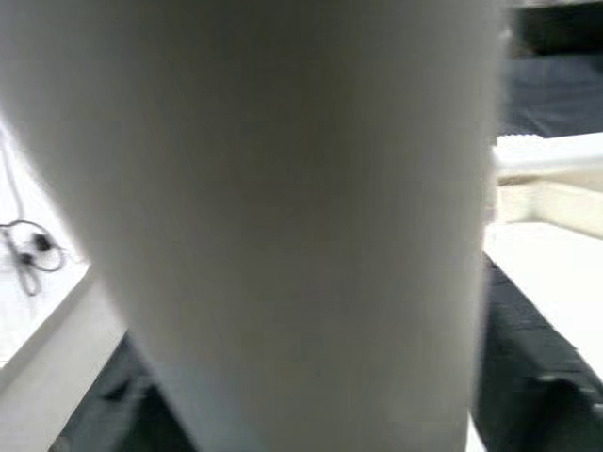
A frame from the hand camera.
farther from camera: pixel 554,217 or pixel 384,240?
pixel 554,217
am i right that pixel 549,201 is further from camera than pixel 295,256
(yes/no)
yes
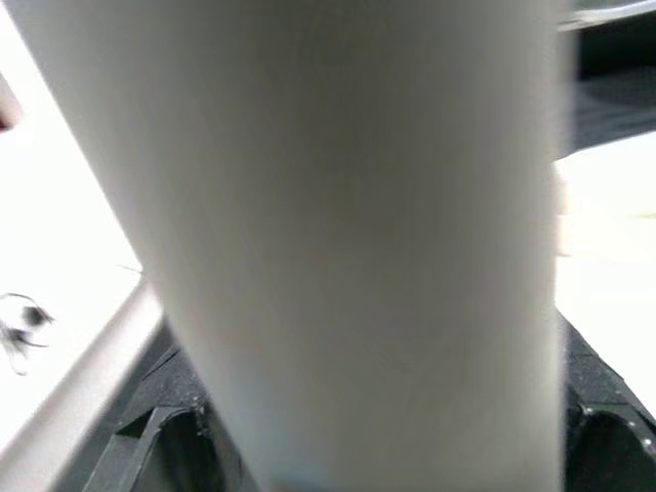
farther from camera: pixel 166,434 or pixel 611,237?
pixel 611,237
